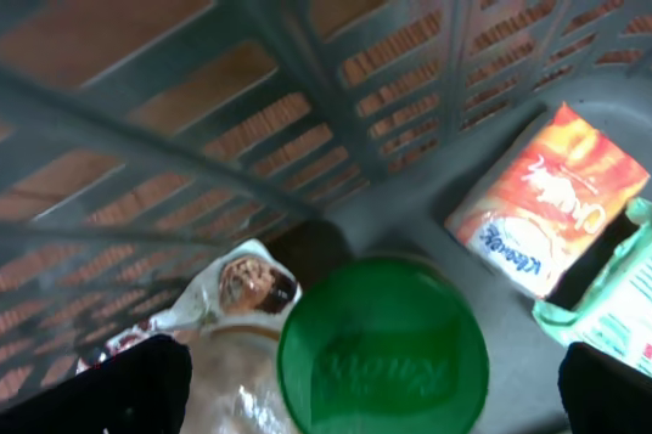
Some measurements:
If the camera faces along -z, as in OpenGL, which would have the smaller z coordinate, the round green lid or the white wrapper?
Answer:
The white wrapper.
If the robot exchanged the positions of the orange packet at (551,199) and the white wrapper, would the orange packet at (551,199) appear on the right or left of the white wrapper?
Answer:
Left.
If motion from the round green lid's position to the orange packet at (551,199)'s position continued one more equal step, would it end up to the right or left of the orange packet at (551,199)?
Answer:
Right.
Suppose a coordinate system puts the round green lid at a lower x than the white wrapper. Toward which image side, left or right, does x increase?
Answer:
Left.
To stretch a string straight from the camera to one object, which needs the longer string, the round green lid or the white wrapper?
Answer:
The white wrapper.
